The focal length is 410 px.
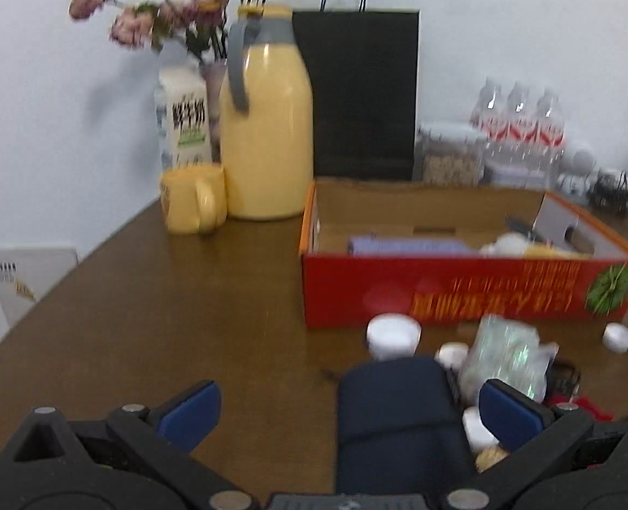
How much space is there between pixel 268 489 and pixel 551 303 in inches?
10.98

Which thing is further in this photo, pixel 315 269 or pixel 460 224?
pixel 460 224

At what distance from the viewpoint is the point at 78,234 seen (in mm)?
917

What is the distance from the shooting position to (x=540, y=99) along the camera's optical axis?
68.2 cm

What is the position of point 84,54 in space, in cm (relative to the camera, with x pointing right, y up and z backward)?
(-52.8, 46.1, -73.4)

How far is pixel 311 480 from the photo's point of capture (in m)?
0.202

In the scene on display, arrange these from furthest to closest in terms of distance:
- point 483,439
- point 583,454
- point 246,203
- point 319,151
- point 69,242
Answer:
1. point 69,242
2. point 319,151
3. point 246,203
4. point 483,439
5. point 583,454

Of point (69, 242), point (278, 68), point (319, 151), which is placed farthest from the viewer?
point (69, 242)

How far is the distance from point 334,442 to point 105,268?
37.0 centimetres

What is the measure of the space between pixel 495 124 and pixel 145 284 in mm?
652

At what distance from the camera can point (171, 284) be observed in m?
0.415

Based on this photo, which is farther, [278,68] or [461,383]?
[278,68]

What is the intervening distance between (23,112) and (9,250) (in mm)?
408

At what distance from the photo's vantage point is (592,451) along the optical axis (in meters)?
0.071

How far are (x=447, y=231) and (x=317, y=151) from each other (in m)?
0.275

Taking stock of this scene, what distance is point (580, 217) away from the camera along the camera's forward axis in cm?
40.9

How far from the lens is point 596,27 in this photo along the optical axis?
1.973ft

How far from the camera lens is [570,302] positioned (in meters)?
0.313

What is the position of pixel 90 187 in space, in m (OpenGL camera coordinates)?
(-0.539, 0.168, -0.864)

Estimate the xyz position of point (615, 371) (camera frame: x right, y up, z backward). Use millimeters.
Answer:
(249, -93, -258)

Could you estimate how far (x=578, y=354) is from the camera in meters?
0.282

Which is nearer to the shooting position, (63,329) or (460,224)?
(63,329)

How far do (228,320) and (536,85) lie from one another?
736mm
